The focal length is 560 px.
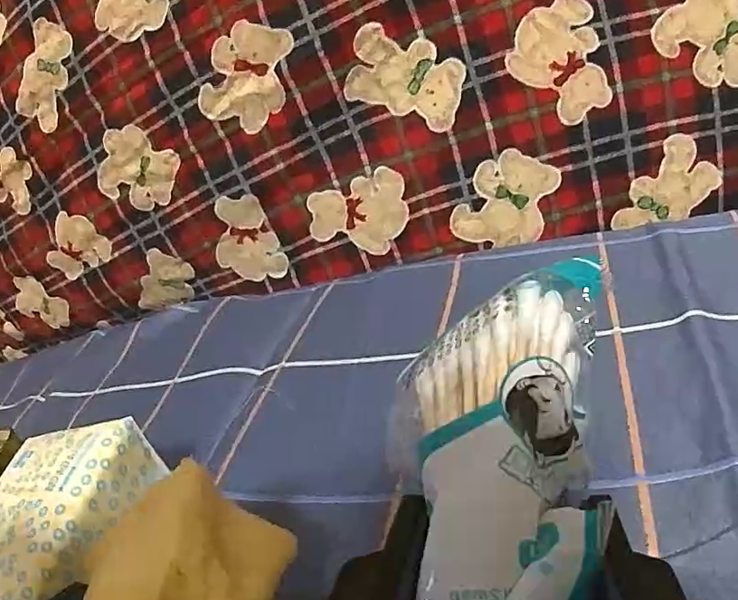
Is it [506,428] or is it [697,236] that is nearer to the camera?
[506,428]

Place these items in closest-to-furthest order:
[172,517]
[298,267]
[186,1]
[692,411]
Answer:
[172,517]
[692,411]
[186,1]
[298,267]

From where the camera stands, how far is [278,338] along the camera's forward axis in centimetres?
34.1

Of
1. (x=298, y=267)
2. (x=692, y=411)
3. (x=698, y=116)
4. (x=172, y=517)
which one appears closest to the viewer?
(x=172, y=517)

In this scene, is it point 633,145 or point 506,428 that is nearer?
point 506,428

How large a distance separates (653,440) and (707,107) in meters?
0.216

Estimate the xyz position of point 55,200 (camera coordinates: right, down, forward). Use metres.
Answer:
(-0.259, -0.086, 0.397)

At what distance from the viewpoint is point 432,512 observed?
0.094 meters

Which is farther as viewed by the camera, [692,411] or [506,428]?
[692,411]

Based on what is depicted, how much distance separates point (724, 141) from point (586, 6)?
11.8 centimetres

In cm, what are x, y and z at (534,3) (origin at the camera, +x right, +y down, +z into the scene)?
(8.2, -17.1, 27.4)

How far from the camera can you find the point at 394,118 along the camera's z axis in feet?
1.081

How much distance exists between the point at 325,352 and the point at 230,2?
0.220 meters

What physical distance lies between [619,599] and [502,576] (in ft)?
0.064

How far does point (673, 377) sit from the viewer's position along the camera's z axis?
0.650ft

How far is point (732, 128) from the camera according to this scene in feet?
0.890

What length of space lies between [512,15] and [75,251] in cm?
37.1

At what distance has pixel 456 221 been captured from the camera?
35.9 centimetres

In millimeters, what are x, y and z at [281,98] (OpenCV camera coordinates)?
(-59, -125, 330)

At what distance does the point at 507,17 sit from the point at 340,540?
0.913 feet

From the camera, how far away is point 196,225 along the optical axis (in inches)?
15.53

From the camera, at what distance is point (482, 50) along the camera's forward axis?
296 millimetres

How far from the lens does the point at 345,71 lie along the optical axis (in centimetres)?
31.7
